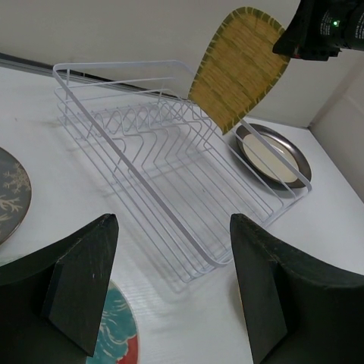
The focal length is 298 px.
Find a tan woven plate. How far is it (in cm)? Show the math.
Pixel: (239, 68)
Edges: (203, 109), (275, 20)
Size in pixels = √((275 − 203)² + (109 − 20)²) = 114 px
Physical size ≈ 20.2 cm
Distance from the camera = focal length × physical size / size in pixels = 298 × 20.2 / 114 = 52.8 cm
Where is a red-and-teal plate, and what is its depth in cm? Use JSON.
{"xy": [117, 335], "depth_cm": 34.6}
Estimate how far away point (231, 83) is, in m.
0.556
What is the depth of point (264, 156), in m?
0.771
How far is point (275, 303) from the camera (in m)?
0.077
